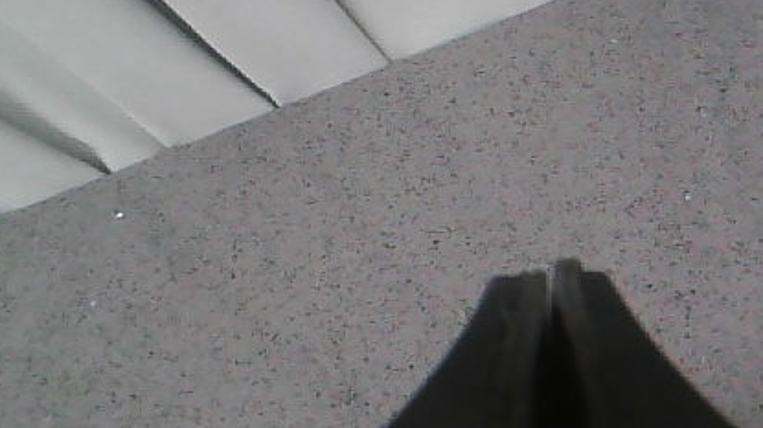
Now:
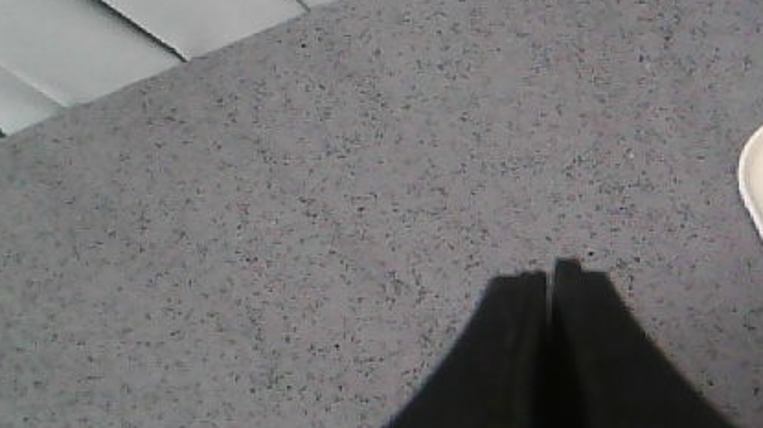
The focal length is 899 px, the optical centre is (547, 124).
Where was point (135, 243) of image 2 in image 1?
[227, 270]
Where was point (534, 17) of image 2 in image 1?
[598, 70]
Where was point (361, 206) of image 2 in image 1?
[436, 239]
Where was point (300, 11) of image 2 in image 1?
[384, 64]
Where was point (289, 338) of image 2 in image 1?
[367, 359]
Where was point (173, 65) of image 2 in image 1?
[268, 110]
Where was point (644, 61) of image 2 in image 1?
[701, 111]
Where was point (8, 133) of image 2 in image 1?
[114, 170]
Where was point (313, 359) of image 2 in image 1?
[389, 378]
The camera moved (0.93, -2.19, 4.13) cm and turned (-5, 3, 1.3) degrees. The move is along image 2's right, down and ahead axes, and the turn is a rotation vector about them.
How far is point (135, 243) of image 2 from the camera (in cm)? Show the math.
Match in image 1: (227, 270)
Lens distortion: small
Corrected for the turn = (227, 270) rotated by (5, -3, -1.3) degrees = (179, 200)
Parallax in x = 179 - 135 = 44 px
Pixels from centre = 179 - 547 = -368 px
Depth = (focal length × move right - pixels from centre × move ahead) / parallax = (899 × 0.93 - (-368) × 4.13) / 44 = (836.07 - (-1519.84)) / 44 = 2355.91 / 44 = 53.5 cm
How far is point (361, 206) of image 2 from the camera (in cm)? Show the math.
Match in image 1: (436, 239)
Lens distortion: small
Corrected for the turn = (436, 239) rotated by (5, -3, -1.3) degrees = (391, 164)
Parallax in y = 164 - 206 = -42 px
Pixels from centre = 164 - 124 = 40 px
Depth = (focal length × move down - pixels from centre × move ahead) / parallax = (899 × (-2.19) - 40 × 4.13) / (-42) = (-1968.81 - 165.2) / (-42) = -2134.01 / (-42) = 50.8 cm
